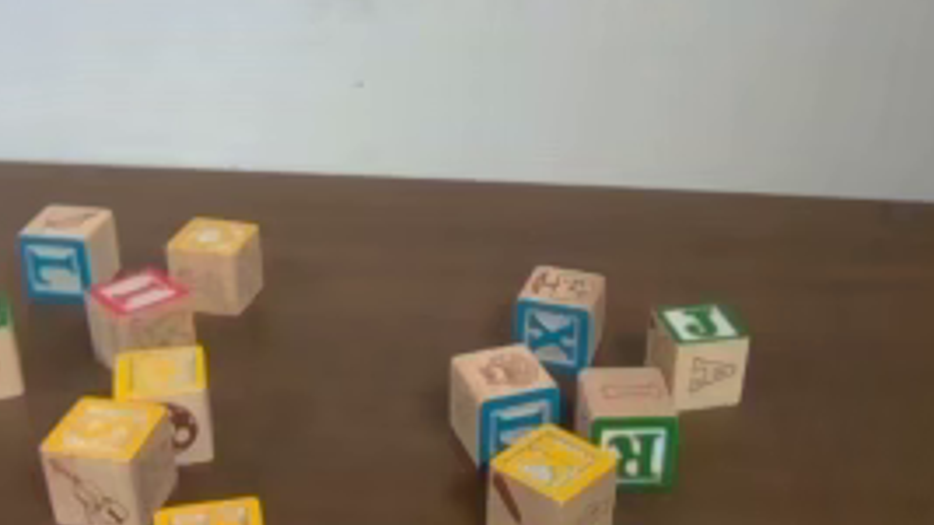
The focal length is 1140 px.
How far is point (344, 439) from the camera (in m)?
0.429
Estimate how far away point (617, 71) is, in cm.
61.5
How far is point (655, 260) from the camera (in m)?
0.568
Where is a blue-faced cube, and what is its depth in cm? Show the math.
Location: (505, 400)
Edges: (452, 423), (542, 368)
Apparent span = √((542 - 452)² + (423 - 368)²) = 105 px
True span ≈ 3.9 cm
Distance from the camera = focal length × true span / apparent span = 1140 × 3.9 / 105 = 42.3 cm
